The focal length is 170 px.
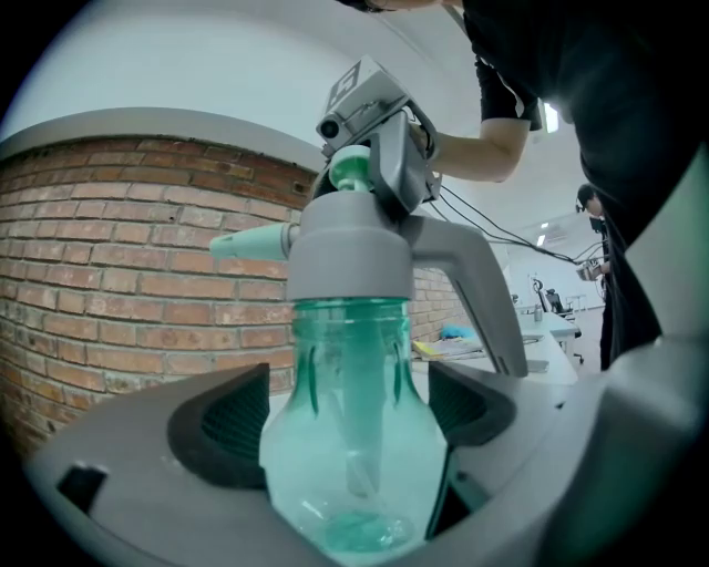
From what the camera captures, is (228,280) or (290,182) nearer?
(228,280)

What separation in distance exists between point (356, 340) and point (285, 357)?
16.21 inches

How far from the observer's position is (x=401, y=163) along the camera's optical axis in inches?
2.64

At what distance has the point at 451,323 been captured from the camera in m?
1.061

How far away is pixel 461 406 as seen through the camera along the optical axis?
6.3 cm

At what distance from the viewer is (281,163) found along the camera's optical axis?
464mm

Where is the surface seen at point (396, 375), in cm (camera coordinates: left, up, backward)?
(-2.0, -4.3, -7.0)

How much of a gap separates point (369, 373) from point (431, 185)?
185mm

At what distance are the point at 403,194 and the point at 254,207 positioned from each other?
48.6 centimetres

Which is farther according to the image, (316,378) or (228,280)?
(228,280)

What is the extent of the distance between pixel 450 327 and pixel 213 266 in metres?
1.143

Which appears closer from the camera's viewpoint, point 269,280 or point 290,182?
point 269,280

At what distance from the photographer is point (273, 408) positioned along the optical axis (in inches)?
12.05

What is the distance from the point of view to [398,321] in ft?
0.252

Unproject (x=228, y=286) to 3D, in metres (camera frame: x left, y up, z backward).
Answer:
(0.296, -0.006, -0.348)

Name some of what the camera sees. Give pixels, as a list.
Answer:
- trigger (482, 299)
- spray bottle (353, 464)
- nozzle (252, 244)

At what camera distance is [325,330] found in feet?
0.232

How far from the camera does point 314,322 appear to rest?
0.074 m
